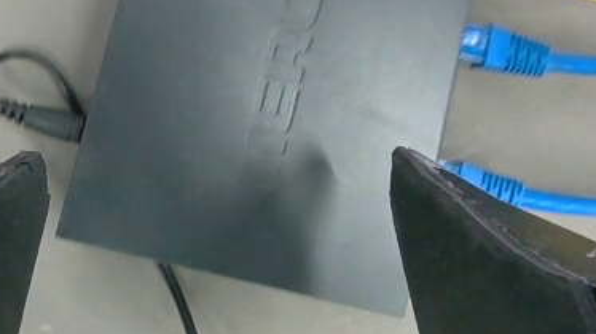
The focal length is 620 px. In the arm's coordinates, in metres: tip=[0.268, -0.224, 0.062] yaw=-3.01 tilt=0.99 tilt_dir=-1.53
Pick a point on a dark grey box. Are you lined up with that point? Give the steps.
Dark grey box: at (294, 5)
Spot straight below the gripper: (207, 165)
Offset right in the image ≈ 0.025 m
Offset up in the image ≈ 0.045 m
Image right, in the arm's axes = (cos(yaw), sin(yaw)) = (cos(-3.01), sin(-3.01)) = (-0.991, -0.131)
Image up, in the arm's axes = (-sin(yaw), cos(yaw)) = (0.131, -0.991)
Move = offset right · image right + offset up · image up = 0.025 · (-0.991, -0.131) + 0.045 · (0.131, -0.991) = (-0.019, -0.048) m
New position = tip + move = (0.268, -0.224) + (-0.019, -0.048) = (0.249, -0.272) m
Distance to move = √((-0.019)² + (-0.048)²) = 0.052 m
Lined up (within 0.02 m)? 0.052 ≥ 0.02, so no
